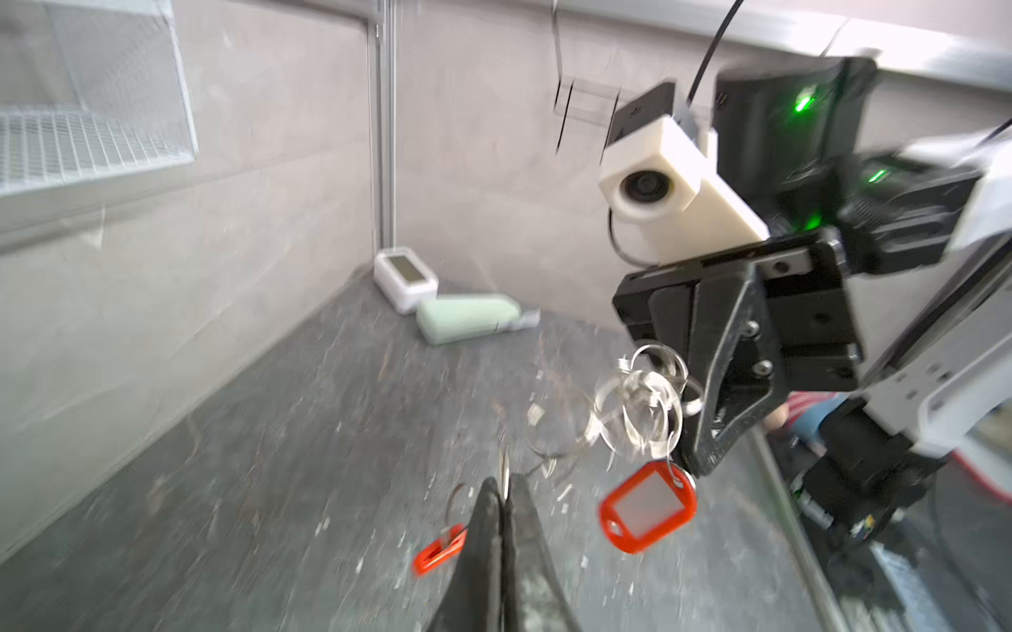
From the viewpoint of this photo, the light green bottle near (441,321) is 57 cm away.
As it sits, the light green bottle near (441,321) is 4 cm tall.
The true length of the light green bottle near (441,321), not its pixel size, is 18 cm.
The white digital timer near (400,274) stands 5 cm high.
